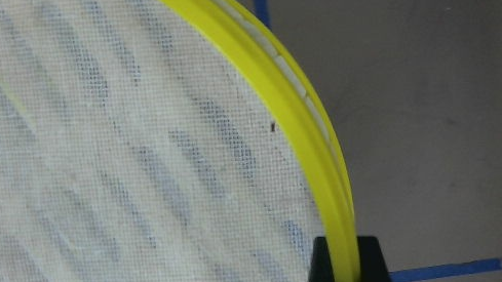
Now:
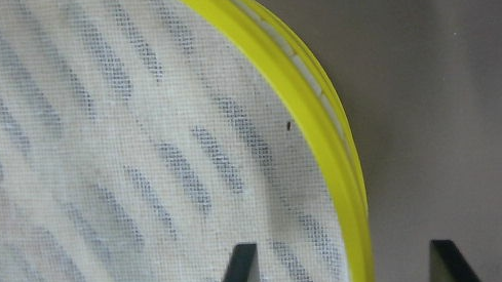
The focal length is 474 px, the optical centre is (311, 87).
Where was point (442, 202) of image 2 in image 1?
hidden
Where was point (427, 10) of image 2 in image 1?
hidden
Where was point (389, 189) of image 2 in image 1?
hidden
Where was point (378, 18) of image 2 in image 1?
hidden
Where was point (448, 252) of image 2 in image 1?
on the gripper
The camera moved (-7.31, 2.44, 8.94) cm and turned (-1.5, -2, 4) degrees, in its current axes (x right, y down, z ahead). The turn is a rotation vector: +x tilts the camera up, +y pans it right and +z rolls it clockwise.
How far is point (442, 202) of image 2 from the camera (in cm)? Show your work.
Same point in image 1: hidden, so can't triangulate
Depth by eye: about 25.3 cm
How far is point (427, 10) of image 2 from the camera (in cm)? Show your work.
Same point in image 1: hidden, so can't triangulate
Depth by eye: about 24.3 cm
